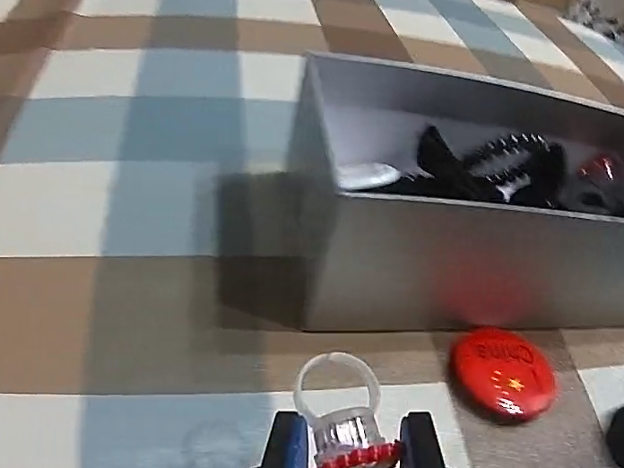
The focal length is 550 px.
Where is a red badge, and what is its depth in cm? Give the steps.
Location: (498, 368)
Endpoints: (466, 335), (542, 411)
Span in pixels = √((542 − 466)² + (411 − 335)²) = 107 px
True span ≈ 4.1 cm
Distance = focal length × true span / span in pixels = 550 × 4.1 / 107 = 21.1 cm
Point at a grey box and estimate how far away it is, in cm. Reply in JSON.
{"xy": [389, 262], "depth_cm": 17.9}
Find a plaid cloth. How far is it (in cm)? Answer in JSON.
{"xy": [30, 343], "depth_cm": 16.9}
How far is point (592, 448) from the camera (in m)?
0.193
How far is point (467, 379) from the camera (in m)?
0.194
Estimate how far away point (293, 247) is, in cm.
22.7
